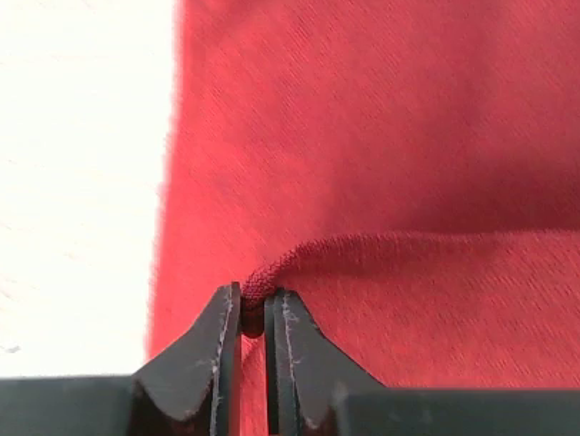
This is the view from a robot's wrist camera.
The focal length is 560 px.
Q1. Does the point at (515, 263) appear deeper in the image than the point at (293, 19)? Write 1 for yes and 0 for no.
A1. 0

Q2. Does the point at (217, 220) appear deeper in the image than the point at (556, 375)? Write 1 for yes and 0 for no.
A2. 1

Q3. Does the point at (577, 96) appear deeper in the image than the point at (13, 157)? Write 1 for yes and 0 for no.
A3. 0

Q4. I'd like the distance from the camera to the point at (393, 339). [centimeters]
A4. 17.5 cm

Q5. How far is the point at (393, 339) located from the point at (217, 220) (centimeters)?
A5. 9.2 cm

